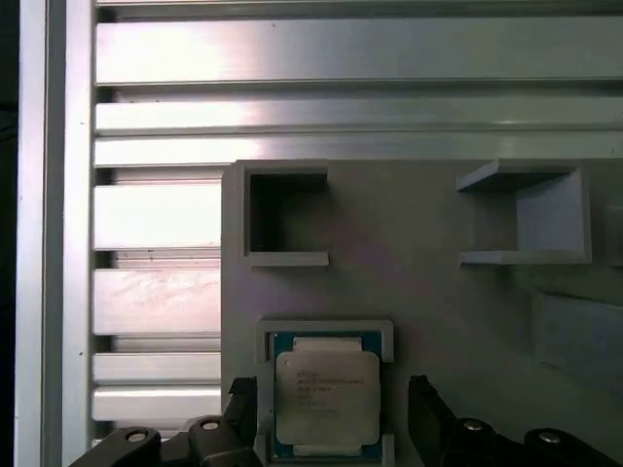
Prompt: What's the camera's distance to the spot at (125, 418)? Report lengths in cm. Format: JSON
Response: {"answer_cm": 18.0}

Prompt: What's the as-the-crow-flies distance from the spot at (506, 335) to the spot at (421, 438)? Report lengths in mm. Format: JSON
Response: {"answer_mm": 71}

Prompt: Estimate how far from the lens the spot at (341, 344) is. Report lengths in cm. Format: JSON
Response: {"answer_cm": 16.1}

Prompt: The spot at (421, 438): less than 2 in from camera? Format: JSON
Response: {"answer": false}

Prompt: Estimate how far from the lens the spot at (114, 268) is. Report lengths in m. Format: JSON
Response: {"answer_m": 0.186}

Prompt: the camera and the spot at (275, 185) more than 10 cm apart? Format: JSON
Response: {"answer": true}

